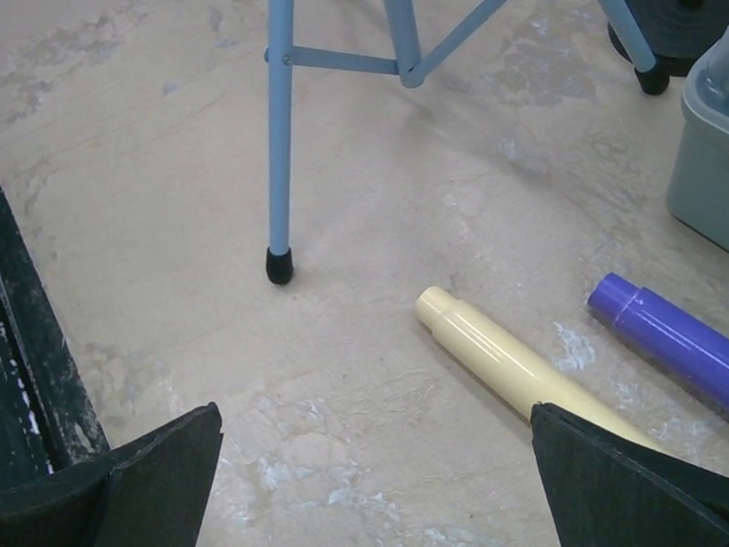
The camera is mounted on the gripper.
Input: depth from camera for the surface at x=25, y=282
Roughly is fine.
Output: Around 45 cm.
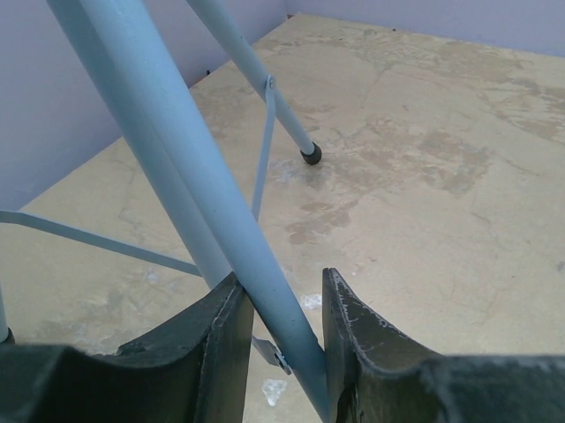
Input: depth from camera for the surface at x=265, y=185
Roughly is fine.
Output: Around 39 cm.
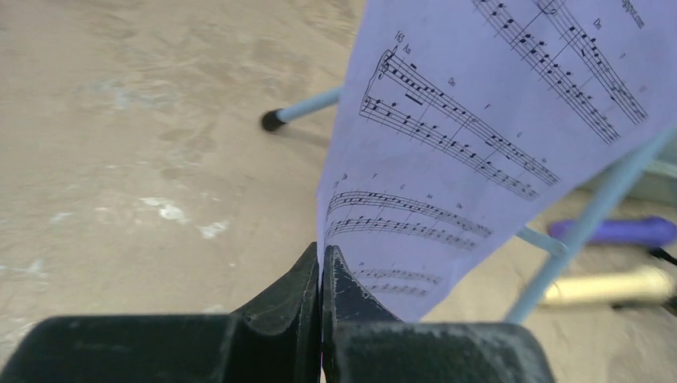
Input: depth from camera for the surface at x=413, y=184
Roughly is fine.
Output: Around 17 cm.
